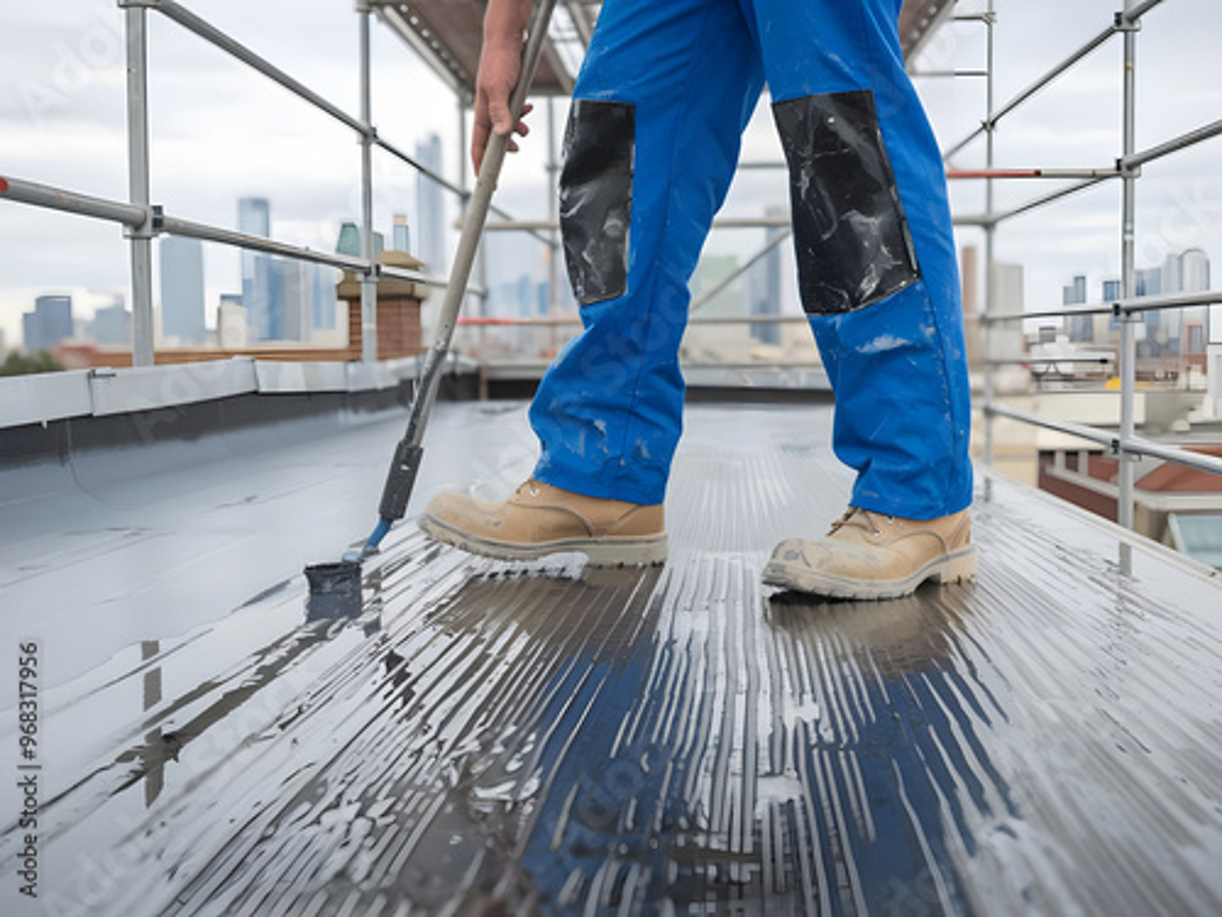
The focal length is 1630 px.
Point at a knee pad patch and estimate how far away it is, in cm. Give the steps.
Position in the image: (844, 204)
Endpoints: (824, 96), (863, 306)
Apparent span = sqrt((863 - 824)**2 + (306 - 96)**2) = 214 px
Physical span ~ 24.1 cm
Depth = focal length * physical span / apparent span = 1630 * 24.1 / 214 = 183.6 cm
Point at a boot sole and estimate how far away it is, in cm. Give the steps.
Position in the image: (546, 548)
Endpoints: (426, 534), (665, 556)
Apparent span = sqrt((665 - 426)**2 + (556 - 534)**2) = 240 px
Physical span ~ 29.4 cm
Depth = focal length * physical span / apparent span = 1630 * 29.4 / 240 = 199.7 cm
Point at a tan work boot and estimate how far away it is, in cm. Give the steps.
Position in the image: (551, 526)
Endpoints: (421, 517), (665, 534)
Apparent span = sqrt((665 - 421)**2 + (534 - 517)**2) = 245 px
Physical span ~ 29.7 cm
Depth = focal length * physical span / apparent span = 1630 * 29.7 / 245 = 197.6 cm
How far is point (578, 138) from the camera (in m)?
1.975
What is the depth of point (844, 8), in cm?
181.1
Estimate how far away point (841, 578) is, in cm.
178.6
